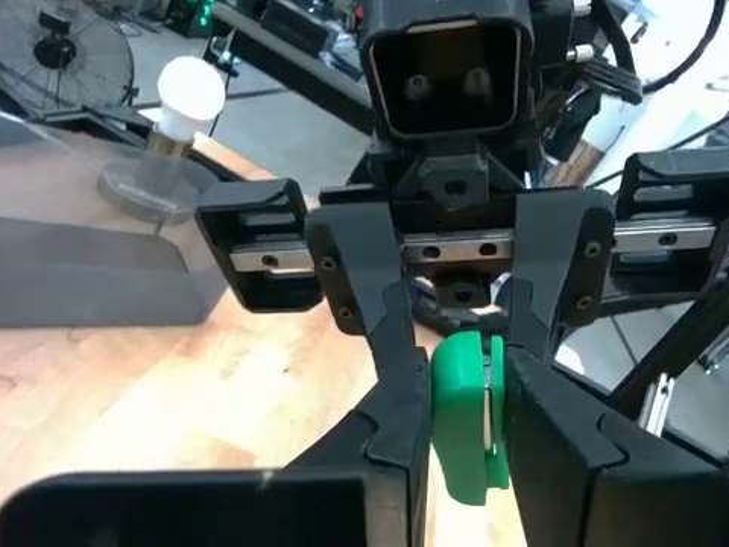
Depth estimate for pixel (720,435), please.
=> About 110.5 inches
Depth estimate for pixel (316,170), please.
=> About 117.2 inches
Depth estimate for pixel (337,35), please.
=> About 35.5 inches
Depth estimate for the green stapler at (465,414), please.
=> About 3.7 inches
